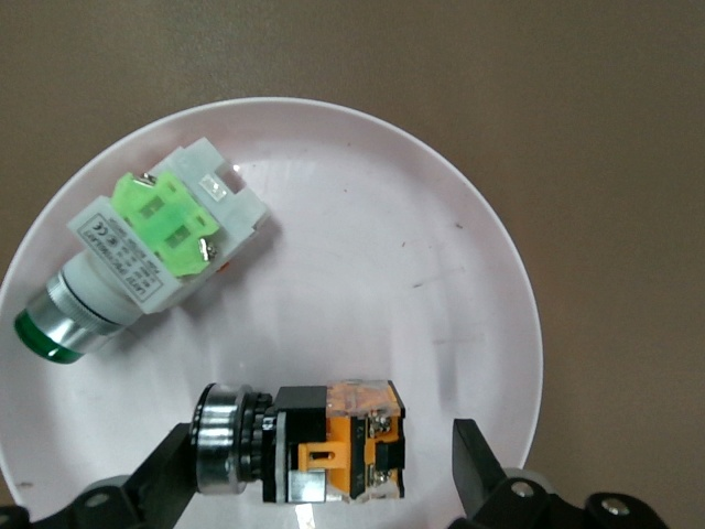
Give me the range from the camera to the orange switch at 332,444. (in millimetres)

130 mm

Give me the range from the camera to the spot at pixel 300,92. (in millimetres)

161 mm

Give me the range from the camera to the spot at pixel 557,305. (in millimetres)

169 mm

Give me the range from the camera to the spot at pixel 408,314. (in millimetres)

164 mm

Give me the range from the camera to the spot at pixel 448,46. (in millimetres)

165 mm

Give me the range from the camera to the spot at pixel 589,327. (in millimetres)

170 mm

